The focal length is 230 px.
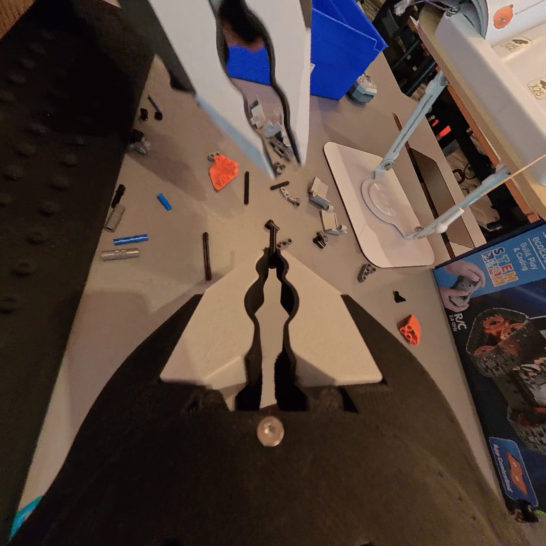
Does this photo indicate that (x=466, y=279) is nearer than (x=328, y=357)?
No

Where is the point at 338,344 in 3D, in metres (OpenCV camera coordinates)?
(0.021, 0.023, 0.074)

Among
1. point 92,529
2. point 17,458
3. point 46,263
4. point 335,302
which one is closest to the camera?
point 92,529

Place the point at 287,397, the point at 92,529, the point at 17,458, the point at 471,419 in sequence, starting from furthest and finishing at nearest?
the point at 471,419
the point at 287,397
the point at 17,458
the point at 92,529

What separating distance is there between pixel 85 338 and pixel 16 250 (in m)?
0.065

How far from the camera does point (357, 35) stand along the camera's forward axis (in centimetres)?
34.1

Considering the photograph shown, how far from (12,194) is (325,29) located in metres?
0.408

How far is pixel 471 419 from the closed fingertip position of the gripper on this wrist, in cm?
32.4

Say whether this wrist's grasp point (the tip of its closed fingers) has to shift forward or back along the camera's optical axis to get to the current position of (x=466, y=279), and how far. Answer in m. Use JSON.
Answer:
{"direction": "forward", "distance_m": 0.163}

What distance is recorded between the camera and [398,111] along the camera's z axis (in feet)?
1.954

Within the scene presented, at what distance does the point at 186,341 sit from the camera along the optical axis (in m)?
0.074

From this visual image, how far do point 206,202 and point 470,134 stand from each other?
2.548m

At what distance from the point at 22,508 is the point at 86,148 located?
224 mm

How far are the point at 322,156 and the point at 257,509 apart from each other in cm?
39.8

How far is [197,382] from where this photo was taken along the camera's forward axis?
0.063m

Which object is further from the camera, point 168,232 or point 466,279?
point 466,279

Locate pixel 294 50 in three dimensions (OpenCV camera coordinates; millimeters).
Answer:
(11, -116, 120)

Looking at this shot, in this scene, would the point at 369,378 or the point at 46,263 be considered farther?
the point at 46,263

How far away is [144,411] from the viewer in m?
0.056

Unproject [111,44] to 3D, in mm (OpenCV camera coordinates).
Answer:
(-163, -230, 231)

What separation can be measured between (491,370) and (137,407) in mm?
372

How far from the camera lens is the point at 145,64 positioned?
0.815 ft

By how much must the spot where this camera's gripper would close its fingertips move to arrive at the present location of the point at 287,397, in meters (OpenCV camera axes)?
(0.011, 0.118, 0.038)

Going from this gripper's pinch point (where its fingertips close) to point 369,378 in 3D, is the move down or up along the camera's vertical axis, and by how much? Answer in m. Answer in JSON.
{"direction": "down", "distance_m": 0.044}

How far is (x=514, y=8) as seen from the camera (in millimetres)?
202

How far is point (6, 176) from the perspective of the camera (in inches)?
5.84

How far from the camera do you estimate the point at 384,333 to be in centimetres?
7.8
